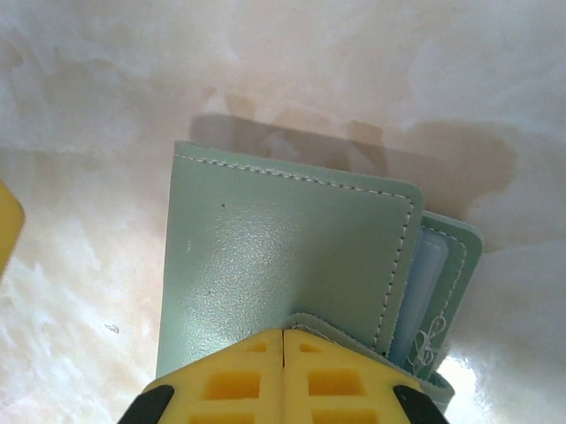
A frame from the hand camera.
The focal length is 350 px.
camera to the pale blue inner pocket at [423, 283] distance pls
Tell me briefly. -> About 8.3 cm from the camera.
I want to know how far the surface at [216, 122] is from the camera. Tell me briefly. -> I'd say 10.3 cm.
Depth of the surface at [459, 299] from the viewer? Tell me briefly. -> I'd estimate 8.3 cm.
